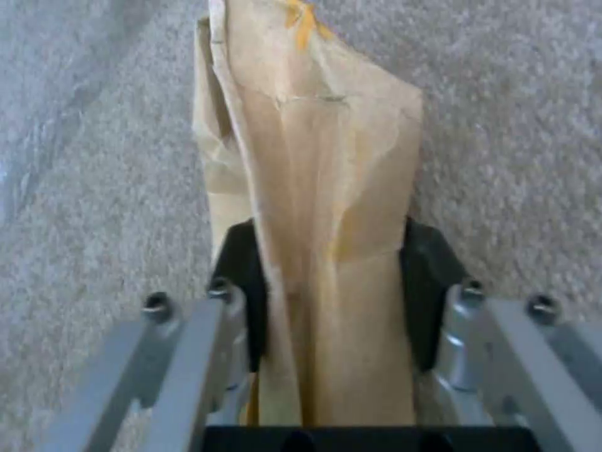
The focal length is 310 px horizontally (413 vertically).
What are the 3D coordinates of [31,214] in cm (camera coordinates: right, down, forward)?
(-17.8, -0.6, 20.2)

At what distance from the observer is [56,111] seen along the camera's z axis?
0.703 feet

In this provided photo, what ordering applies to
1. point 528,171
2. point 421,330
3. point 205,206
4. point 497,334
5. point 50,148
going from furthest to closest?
point 50,148 → point 205,206 → point 528,171 → point 421,330 → point 497,334

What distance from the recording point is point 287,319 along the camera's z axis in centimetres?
10.3

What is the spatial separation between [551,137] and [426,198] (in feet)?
0.167

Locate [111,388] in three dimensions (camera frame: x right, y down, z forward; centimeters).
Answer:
(-3.9, 2.5, 6.2)

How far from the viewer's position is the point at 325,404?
0.102m

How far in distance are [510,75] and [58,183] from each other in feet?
0.850

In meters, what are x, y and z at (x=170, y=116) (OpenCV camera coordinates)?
(-0.077, -0.048, 0.182)

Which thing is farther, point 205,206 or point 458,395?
point 205,206

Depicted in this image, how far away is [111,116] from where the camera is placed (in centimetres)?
19.7

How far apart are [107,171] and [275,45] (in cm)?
13.4

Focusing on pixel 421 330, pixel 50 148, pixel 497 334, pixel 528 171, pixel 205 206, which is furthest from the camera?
pixel 50 148

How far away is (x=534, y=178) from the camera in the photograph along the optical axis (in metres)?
0.122

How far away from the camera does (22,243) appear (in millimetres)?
199

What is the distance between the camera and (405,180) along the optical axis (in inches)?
4.12

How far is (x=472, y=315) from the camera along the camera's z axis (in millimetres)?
81

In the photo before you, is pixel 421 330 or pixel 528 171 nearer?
pixel 421 330

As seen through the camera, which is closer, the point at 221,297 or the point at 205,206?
the point at 221,297

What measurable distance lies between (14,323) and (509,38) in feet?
0.960

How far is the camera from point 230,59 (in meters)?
0.118

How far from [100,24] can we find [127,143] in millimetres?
83
